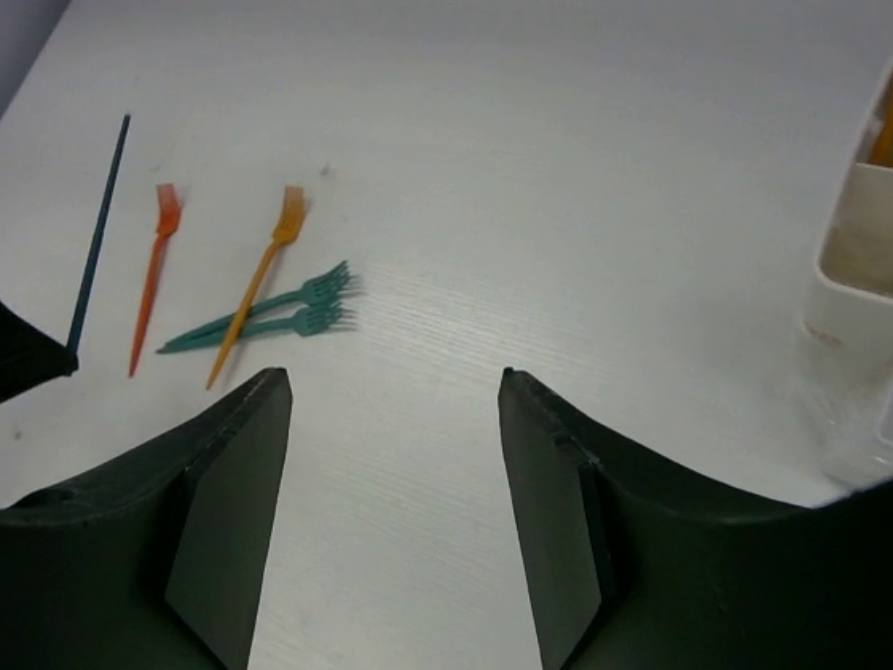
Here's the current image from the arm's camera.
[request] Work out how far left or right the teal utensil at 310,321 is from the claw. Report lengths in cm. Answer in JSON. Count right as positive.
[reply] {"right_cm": -6.4}
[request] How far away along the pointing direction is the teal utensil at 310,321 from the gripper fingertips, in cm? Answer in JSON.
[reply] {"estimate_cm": 21.7}
